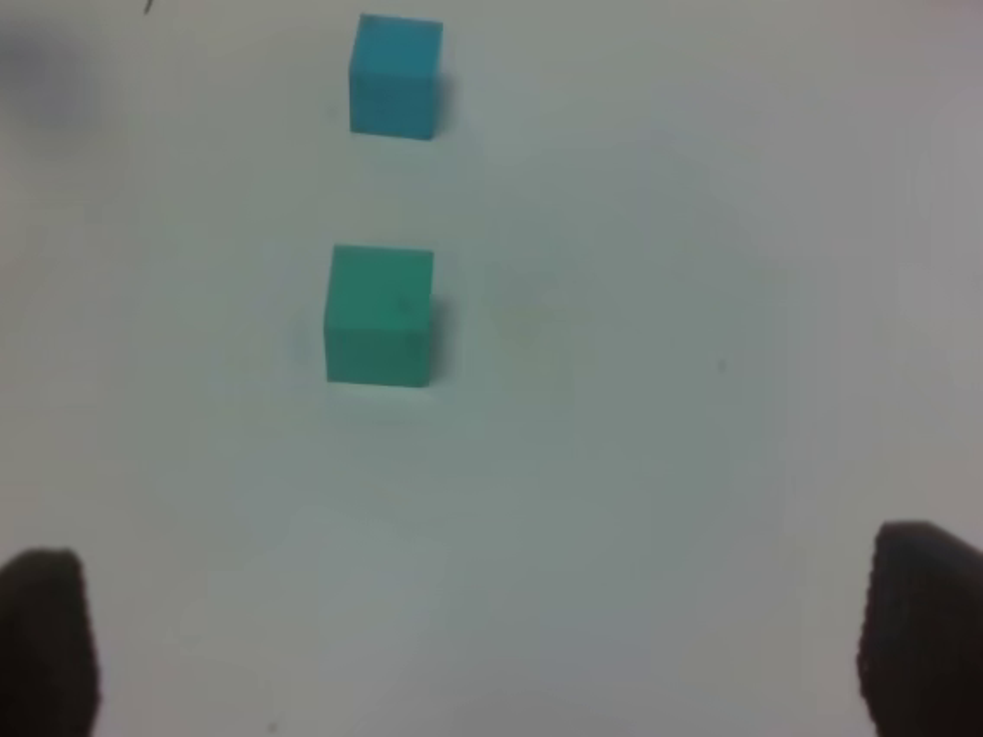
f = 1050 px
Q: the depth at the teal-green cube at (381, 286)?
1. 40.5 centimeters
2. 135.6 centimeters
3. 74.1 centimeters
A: 1
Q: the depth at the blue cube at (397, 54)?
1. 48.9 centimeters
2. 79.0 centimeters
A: 1
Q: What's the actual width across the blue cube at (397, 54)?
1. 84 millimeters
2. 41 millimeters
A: 2
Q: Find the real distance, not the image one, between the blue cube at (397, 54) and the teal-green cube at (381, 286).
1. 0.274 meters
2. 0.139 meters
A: 2
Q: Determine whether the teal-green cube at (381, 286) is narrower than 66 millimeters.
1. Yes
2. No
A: 1
